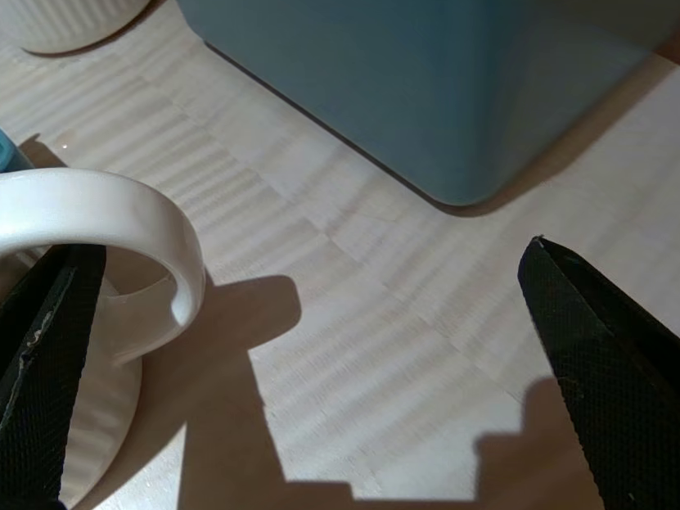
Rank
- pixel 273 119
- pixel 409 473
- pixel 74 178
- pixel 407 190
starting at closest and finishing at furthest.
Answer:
pixel 74 178
pixel 409 473
pixel 407 190
pixel 273 119

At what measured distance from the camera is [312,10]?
0.15 meters

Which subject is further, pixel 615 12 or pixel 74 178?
pixel 615 12

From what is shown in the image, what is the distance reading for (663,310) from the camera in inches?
5.76

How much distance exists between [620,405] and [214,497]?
0.334 feet

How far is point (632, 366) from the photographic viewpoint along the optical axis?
3.19 inches

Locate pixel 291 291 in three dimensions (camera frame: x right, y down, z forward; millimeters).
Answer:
(-16, 11, 162)

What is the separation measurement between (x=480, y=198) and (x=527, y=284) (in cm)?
5.2

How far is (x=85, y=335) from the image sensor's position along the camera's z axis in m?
0.09

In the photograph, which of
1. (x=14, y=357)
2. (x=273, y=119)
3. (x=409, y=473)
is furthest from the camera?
(x=273, y=119)

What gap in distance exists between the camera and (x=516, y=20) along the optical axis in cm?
11.2

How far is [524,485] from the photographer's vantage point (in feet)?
0.43

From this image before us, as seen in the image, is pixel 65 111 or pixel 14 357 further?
pixel 65 111

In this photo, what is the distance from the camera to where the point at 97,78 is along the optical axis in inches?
9.11

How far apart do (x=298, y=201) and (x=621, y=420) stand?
118 millimetres

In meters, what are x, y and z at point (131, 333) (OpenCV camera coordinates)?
(-0.054, 0.020, 0.130)

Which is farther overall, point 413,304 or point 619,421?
point 413,304

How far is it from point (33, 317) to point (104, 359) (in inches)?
2.01

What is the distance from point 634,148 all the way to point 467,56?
81 mm

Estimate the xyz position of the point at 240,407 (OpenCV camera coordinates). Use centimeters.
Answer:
(-2.9, 4.4, 14.8)

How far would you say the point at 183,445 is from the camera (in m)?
0.14

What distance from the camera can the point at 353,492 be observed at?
0.438 ft

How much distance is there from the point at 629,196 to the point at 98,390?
0.16 metres
